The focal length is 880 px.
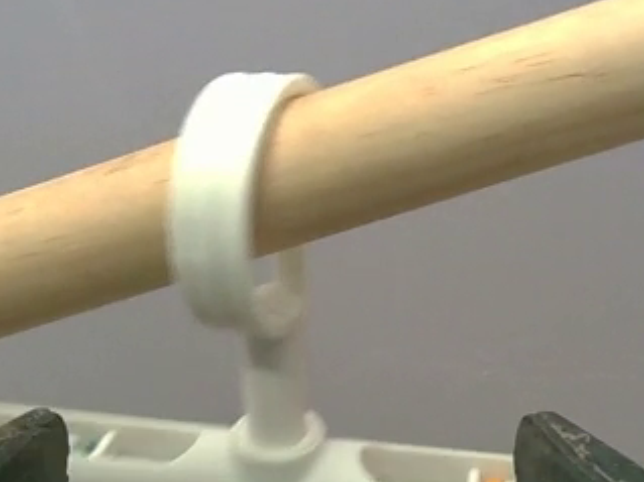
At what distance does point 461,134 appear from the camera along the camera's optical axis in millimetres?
167

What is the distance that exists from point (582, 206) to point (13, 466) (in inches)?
16.22

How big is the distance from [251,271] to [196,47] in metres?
0.378

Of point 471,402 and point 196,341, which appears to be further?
point 196,341

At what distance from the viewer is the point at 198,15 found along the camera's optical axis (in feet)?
1.689

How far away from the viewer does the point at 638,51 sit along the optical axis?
0.163m

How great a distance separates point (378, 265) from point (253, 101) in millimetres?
382

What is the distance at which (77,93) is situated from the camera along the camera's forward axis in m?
0.569

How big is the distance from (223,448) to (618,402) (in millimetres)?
390

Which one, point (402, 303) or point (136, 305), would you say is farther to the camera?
point (136, 305)

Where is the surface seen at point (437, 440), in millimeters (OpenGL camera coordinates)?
(81, -141, -605)

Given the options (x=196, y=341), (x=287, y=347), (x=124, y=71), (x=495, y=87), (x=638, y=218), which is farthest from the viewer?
(x=196, y=341)

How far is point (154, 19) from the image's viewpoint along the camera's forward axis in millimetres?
525

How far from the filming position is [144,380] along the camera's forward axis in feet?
2.239

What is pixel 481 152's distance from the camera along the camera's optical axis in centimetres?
16.7

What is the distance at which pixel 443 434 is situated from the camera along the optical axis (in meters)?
0.600

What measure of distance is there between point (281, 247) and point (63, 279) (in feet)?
0.143

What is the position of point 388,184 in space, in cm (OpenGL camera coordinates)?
(1.3, 1.0, -17.0)

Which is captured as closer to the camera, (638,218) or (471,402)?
(638,218)

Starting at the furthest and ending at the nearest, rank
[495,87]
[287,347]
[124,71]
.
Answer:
[124,71]
[287,347]
[495,87]

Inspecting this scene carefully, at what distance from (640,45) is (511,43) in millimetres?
23

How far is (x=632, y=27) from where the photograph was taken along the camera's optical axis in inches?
6.49

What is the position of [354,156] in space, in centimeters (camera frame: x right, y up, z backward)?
(0.6, 1.6, -16.9)
